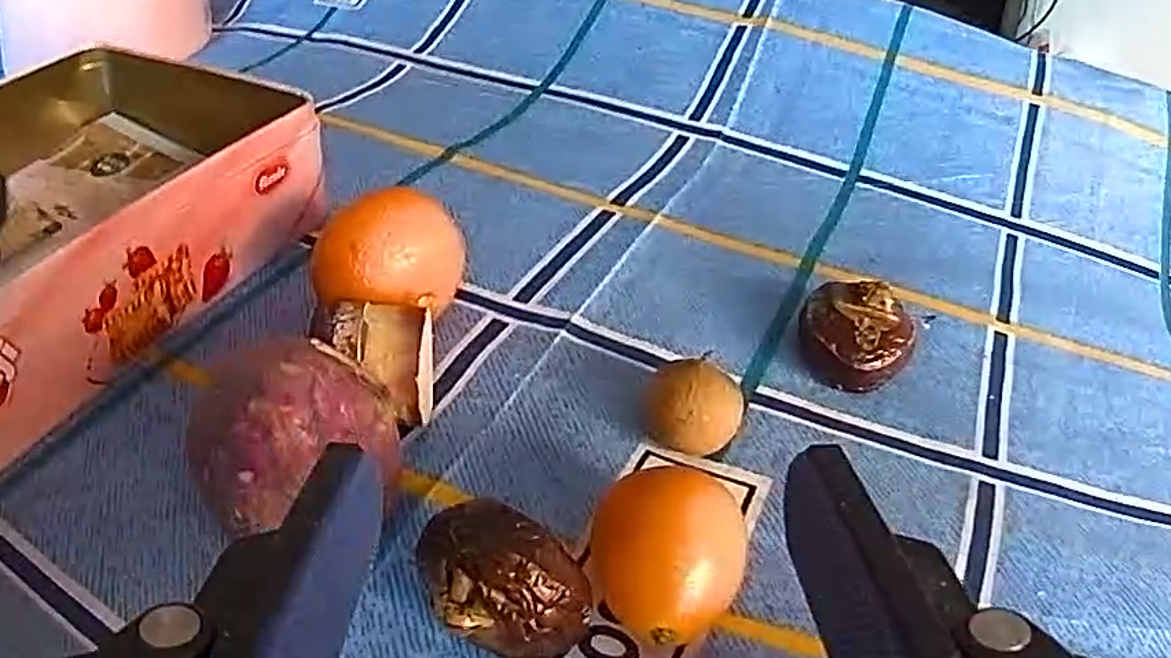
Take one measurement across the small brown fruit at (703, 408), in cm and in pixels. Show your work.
True size ≈ 2.7 cm
Edge pixels: (643, 408), (746, 408)
Size in pixels = 746 - 643 = 103 px
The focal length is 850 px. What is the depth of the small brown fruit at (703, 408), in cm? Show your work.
Distance = focal length * true size / size in pixels = 850 * 2.7 / 103 = 22.3 cm
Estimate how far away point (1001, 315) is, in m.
0.29
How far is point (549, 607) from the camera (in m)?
0.15
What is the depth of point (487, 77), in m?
0.42
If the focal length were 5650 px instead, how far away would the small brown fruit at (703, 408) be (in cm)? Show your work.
Distance = focal length * true size / size in pixels = 5650 * 2.7 / 103 = 148.1 cm
